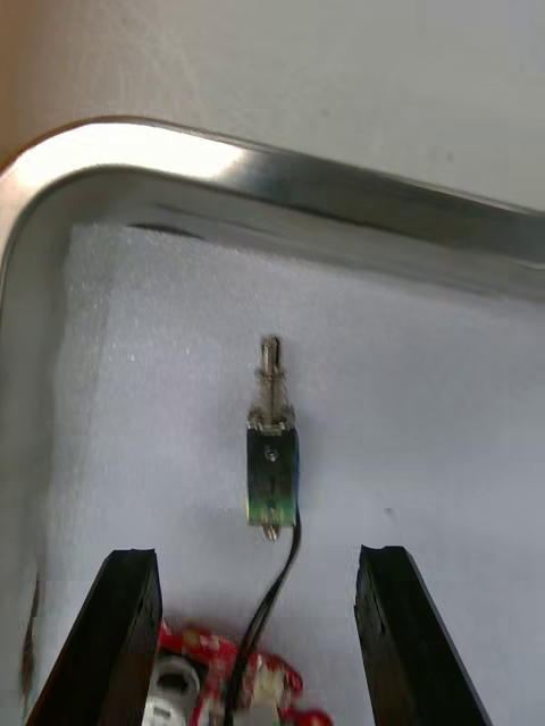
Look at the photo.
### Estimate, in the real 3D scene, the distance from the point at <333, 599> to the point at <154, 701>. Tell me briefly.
approx 0.060 m

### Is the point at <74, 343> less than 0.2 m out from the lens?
yes

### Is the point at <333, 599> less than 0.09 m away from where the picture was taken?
no

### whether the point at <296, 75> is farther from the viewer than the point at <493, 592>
no

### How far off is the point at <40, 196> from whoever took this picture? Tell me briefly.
About 0.097 m from the camera.

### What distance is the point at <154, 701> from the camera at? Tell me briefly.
0.125 m from the camera.

